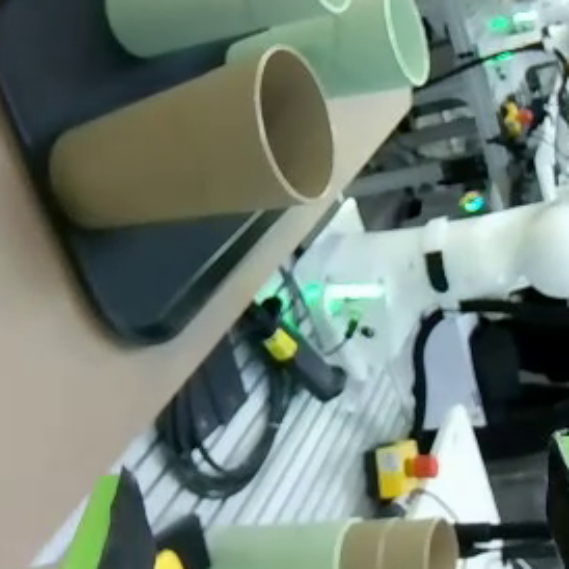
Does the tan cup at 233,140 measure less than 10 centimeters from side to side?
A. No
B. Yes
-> B
